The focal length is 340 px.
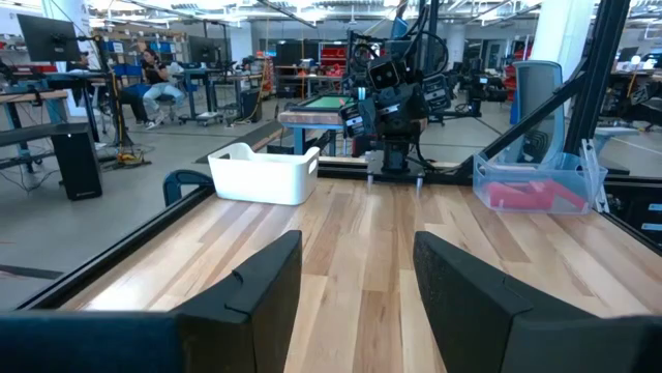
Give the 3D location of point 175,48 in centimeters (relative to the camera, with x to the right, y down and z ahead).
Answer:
(-224.2, -200.6, 472.0)

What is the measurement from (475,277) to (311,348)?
268 millimetres

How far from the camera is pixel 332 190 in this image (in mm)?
693

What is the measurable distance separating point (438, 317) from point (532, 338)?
0.04 metres

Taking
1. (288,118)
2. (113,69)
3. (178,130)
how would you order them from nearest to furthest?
(288,118) → (113,69) → (178,130)

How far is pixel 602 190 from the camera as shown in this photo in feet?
1.96

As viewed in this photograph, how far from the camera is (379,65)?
595mm

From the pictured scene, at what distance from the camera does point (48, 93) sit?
301.9 cm

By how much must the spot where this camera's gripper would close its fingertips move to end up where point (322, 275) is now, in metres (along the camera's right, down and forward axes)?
(-0.024, 0.086, 0.305)

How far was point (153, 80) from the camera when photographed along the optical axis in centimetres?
465.2

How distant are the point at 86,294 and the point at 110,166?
4247 millimetres

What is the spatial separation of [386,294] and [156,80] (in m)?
5.25

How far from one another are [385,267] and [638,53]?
5519 millimetres

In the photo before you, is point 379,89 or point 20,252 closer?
point 379,89

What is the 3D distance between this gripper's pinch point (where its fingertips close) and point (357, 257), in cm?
35.0

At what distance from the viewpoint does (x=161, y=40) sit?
4.64 m

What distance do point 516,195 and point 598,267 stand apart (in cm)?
19.0

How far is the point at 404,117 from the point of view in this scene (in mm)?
597

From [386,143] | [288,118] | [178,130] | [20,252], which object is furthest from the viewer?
[178,130]

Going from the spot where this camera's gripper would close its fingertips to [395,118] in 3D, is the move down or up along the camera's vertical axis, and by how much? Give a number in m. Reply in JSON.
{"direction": "up", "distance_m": 0.148}

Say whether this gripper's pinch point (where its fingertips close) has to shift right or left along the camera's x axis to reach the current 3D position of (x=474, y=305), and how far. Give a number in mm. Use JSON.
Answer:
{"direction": "right", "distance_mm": 21}

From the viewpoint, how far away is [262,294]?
0.07 meters

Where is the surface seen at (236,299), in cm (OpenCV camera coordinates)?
(-1.8, 2.1, 6.3)

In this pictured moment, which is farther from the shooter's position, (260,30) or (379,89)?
(260,30)

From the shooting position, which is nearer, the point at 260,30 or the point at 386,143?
the point at 386,143

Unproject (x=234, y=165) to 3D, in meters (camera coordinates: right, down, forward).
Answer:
(-0.180, -0.044, 0.608)

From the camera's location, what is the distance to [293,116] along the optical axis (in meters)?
1.73
